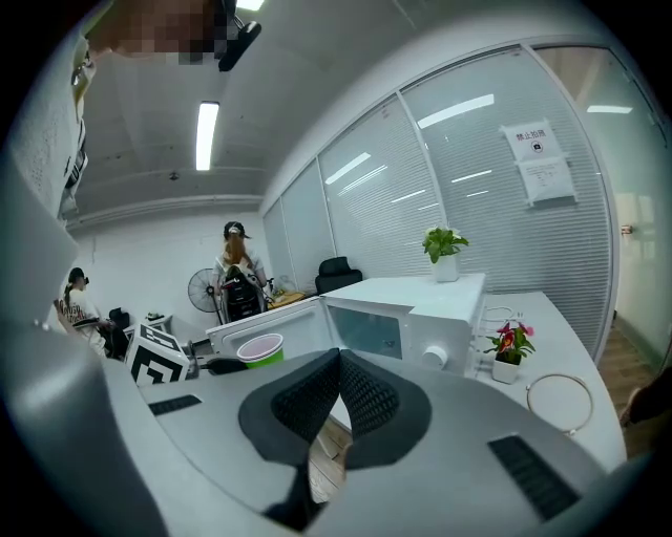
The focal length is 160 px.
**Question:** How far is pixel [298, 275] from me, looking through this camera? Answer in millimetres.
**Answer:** 2463 mm

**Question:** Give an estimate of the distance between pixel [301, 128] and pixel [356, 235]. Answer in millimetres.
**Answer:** 1832 mm

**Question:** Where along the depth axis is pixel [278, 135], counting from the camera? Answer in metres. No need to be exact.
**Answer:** 2.23 m

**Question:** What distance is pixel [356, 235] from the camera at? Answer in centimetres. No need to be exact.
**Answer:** 150 cm

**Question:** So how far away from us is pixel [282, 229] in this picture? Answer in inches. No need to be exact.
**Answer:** 103 in

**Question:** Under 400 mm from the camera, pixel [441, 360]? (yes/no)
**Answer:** yes

